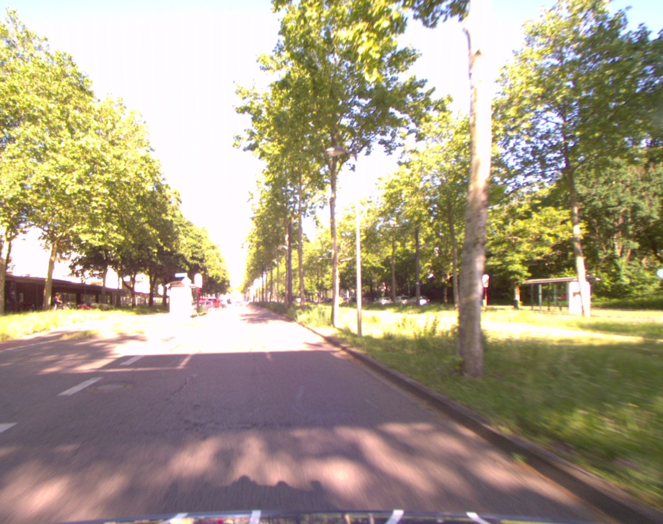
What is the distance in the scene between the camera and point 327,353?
11.8 metres

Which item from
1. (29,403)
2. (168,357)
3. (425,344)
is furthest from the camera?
(168,357)

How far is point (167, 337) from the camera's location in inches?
665

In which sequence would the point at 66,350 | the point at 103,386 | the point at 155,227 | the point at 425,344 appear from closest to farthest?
the point at 103,386, the point at 425,344, the point at 66,350, the point at 155,227

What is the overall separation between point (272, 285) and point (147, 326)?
48.3 meters

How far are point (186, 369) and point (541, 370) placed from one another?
22.9 ft

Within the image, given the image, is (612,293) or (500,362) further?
(612,293)

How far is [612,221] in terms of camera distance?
40.9 meters

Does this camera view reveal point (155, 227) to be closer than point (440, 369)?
No

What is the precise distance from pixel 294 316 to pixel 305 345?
40.0 feet

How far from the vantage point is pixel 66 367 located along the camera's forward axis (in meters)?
9.08

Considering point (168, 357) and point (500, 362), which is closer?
point (500, 362)

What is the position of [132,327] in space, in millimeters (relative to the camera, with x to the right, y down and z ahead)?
(-10036, 3247, 19356)

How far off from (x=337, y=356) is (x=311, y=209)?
36551 millimetres

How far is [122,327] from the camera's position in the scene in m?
19.4

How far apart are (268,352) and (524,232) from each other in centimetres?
3834

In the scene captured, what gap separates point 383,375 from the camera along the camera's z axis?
313 inches

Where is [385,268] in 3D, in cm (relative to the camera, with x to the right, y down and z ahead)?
(770, 124, 7030)

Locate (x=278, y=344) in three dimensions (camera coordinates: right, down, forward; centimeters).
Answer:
(-190, 277, 1368)

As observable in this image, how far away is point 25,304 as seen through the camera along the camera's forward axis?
3763 cm

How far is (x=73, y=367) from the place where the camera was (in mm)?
9162

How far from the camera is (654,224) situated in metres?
46.4

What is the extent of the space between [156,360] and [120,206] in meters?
20.8
